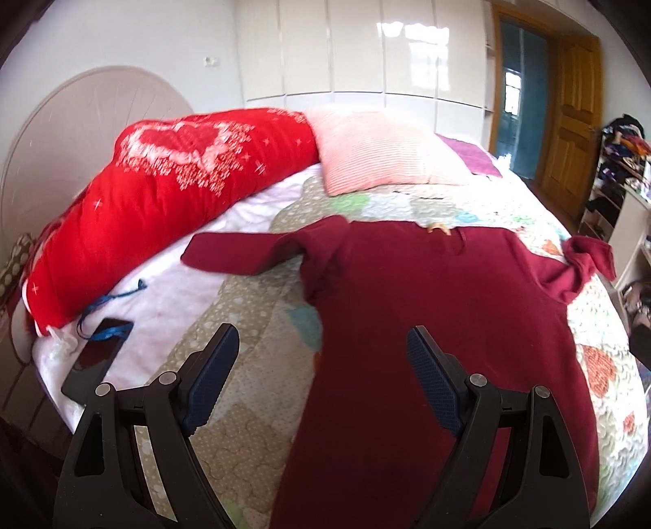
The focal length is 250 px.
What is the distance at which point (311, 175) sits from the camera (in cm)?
66.3

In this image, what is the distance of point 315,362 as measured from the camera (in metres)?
0.245

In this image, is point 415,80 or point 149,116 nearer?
point 149,116

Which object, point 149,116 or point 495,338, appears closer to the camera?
point 495,338

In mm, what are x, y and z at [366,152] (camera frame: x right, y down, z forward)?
(100, -256, 514)

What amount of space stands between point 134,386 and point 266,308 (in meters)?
0.202

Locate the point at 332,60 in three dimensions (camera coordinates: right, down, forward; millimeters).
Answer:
(85, -1663, 1505)

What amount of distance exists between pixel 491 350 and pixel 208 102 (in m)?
2.138

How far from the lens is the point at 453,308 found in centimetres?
27.3

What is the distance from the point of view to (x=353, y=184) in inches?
20.78

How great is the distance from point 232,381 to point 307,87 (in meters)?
2.206

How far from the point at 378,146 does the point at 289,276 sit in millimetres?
374

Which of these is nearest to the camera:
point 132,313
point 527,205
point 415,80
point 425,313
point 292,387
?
point 292,387

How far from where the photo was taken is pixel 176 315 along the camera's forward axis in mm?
307

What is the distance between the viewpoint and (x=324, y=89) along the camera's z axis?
1.696 metres

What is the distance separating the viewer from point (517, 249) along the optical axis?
0.333 metres

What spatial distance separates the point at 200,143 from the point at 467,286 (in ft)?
1.826

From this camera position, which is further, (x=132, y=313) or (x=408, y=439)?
(x=132, y=313)

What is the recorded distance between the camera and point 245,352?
25.2 centimetres

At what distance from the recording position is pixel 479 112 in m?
1.461

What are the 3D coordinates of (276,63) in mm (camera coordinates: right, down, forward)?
(-388, -1743, 1599)

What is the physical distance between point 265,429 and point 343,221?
30.0cm

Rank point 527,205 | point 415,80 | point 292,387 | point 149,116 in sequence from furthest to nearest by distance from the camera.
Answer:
point 415,80 → point 149,116 → point 527,205 → point 292,387
